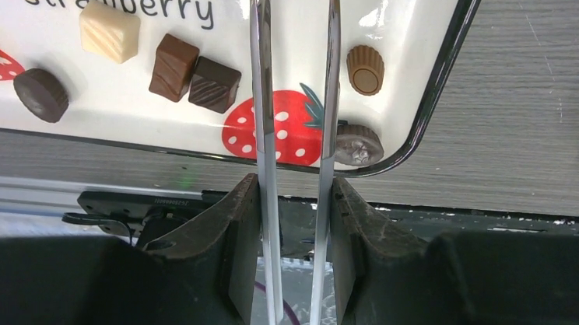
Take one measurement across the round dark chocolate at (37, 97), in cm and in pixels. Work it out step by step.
Actual span ≈ 2.6 cm
Edges: (27, 108), (56, 79)
Span in the image = √((56 − 27)² + (108 − 79)²) = 41 px
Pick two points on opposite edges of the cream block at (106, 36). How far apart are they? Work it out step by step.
Actual span ≈ 2.6 cm
Edges: (100, 54), (117, 10)
Span in the image = √((117 − 100)² + (54 − 10)²) = 47 px
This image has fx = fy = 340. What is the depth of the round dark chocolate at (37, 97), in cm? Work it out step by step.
Distance from the camera = focal length × actual span / span in the image = 340 × 2.6 / 41 = 21.6 cm
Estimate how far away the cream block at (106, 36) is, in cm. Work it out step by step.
Distance from the camera = focal length × actual span / span in the image = 340 × 2.6 / 47 = 18.8 cm
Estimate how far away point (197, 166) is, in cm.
28.1
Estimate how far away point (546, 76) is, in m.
0.181
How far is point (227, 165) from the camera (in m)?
0.274
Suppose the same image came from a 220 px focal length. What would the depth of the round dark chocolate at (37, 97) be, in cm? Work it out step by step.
Distance from the camera = focal length × actual span / span in the image = 220 × 2.6 / 41 = 14.0 cm
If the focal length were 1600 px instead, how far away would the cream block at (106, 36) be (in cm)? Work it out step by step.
Distance from the camera = focal length × actual span / span in the image = 1600 × 2.6 / 47 = 88.5 cm
